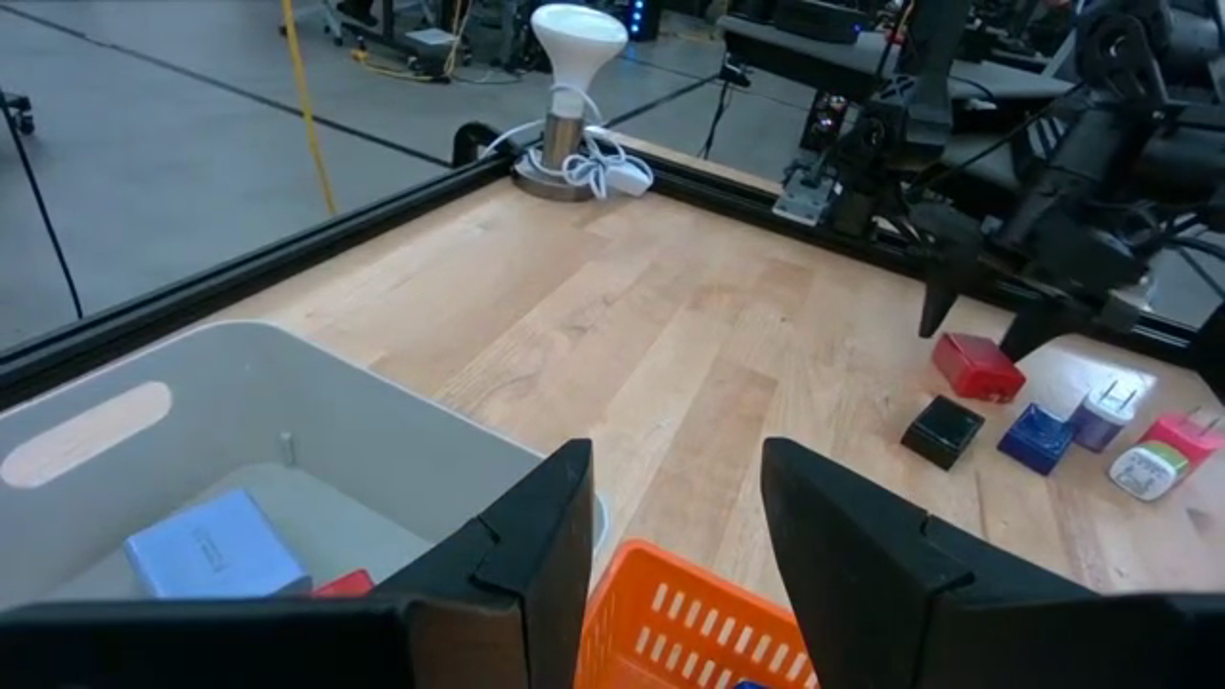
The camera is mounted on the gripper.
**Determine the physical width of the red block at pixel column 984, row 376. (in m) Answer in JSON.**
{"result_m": 0.07}

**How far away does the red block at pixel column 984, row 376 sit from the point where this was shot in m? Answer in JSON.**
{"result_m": 0.47}

